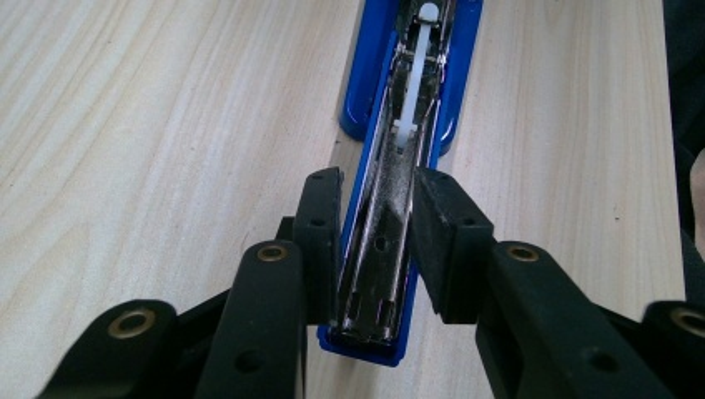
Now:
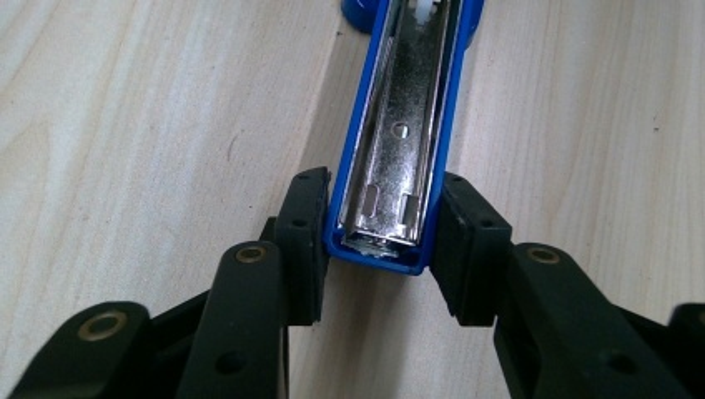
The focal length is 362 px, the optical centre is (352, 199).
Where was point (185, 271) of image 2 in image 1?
hidden
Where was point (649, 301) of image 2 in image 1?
hidden
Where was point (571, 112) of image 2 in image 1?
[539, 204]
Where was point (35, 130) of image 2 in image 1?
[79, 229]
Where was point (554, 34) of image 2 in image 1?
[521, 136]
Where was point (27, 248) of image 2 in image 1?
[63, 336]
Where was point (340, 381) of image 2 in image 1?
out of view
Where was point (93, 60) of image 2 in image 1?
[131, 168]
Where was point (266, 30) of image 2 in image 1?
[276, 140]
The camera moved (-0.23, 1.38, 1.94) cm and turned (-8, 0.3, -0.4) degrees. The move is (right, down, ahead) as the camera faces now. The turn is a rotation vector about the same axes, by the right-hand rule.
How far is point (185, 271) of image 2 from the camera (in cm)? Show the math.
In image 1: hidden, so can't triangulate
Depth by eye ≈ 11.0 cm
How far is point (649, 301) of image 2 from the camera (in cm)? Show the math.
In image 1: hidden, so can't triangulate
Depth by eye ≈ 12.4 cm
